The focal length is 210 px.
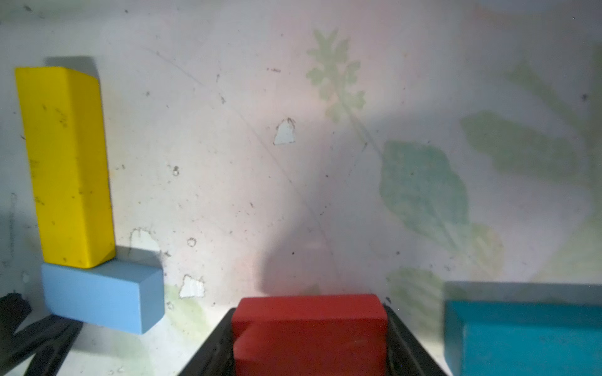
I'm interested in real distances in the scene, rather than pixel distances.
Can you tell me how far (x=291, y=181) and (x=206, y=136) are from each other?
0.047 m

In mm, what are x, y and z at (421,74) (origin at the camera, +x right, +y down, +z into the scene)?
(48, -44, 85)

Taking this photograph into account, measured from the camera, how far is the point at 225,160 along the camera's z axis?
4.04 inches

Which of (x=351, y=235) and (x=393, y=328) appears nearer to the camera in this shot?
(x=393, y=328)

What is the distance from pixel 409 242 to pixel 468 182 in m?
0.033

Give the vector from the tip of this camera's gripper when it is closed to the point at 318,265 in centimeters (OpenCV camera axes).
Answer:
(0.7, -1.8, 0.8)

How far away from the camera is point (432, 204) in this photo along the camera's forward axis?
0.091 m

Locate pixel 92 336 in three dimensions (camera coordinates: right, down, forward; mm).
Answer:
(-133, 84, 133)

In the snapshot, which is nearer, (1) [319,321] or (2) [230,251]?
(1) [319,321]

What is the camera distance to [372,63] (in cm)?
8.7

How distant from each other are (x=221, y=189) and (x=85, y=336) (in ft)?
0.442

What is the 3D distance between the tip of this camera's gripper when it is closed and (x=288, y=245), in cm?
2.9

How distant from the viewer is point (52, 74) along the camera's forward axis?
94 millimetres

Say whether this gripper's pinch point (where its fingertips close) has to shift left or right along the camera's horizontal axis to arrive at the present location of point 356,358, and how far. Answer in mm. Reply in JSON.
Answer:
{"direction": "right", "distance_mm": 20}

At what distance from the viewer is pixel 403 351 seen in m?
0.070

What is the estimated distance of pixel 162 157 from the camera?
0.107 m

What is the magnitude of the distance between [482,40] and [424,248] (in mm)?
79

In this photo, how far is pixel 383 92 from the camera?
8.8cm

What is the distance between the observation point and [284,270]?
10.6 centimetres

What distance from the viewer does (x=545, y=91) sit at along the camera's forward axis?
0.079 m

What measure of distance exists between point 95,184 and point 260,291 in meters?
0.098

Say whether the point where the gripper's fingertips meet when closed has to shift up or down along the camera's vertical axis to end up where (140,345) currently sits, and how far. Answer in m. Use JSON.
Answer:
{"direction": "down", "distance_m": 0.036}

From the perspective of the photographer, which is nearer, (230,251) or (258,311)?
(258,311)

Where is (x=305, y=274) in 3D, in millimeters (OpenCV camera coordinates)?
(2, 38, 105)

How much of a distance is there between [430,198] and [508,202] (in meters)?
0.030
